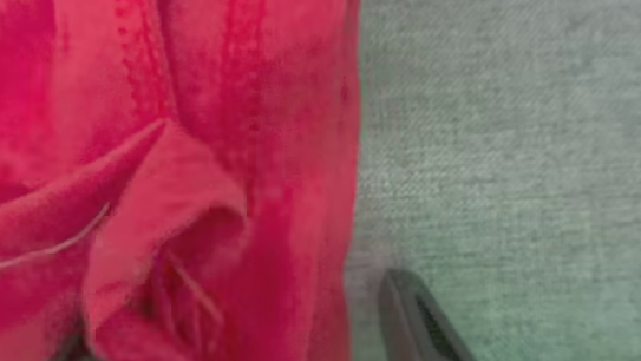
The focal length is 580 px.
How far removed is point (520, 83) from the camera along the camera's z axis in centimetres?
10.6

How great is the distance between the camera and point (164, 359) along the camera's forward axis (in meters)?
0.083

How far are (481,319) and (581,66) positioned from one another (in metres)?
0.046

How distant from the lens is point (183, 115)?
0.297ft

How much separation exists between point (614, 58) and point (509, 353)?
5.3cm

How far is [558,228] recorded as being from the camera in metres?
0.103

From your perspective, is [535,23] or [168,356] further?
[535,23]

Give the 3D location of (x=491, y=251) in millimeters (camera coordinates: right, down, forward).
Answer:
(29, 12, 103)

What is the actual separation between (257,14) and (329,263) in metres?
0.041

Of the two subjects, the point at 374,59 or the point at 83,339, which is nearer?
the point at 83,339

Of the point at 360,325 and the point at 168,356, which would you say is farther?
the point at 360,325

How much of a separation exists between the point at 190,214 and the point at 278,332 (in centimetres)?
2.3

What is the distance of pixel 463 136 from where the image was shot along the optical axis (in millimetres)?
105

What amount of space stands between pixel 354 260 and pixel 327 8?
0.043 meters

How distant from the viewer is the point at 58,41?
89 millimetres

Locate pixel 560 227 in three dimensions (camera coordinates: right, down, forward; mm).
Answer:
(40, 8, 103)

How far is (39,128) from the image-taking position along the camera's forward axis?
96 mm

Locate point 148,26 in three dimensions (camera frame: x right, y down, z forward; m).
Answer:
(-0.026, -0.024, 0.087)

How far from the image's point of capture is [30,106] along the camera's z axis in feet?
0.316

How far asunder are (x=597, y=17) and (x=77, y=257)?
97 mm

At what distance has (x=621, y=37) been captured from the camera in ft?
0.349
